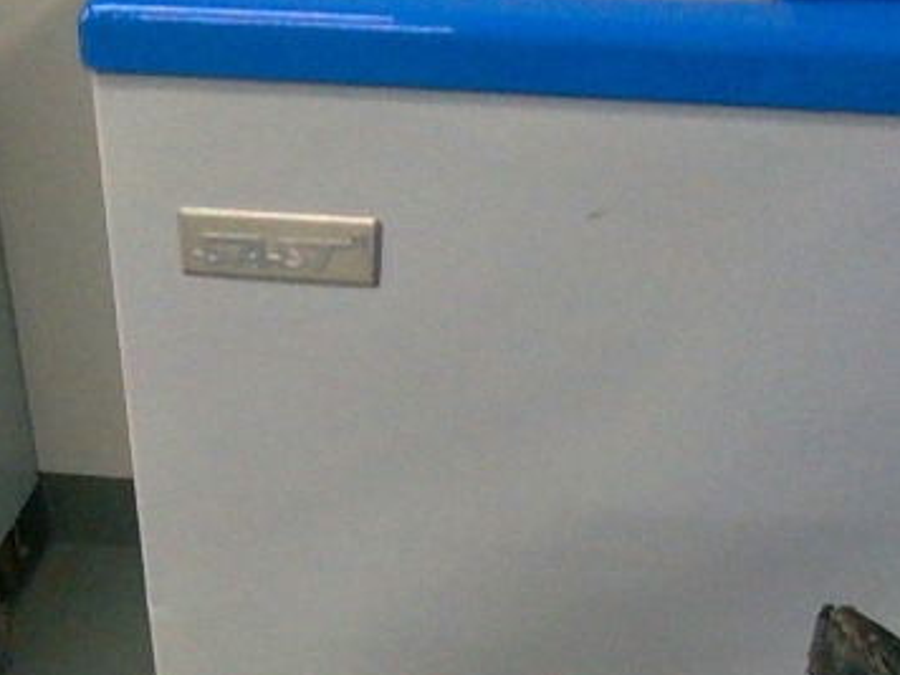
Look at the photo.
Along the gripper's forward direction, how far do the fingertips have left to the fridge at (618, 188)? 243 millimetres.
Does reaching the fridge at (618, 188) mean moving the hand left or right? Right.
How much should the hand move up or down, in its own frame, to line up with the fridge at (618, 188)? Down by 28 millimetres.
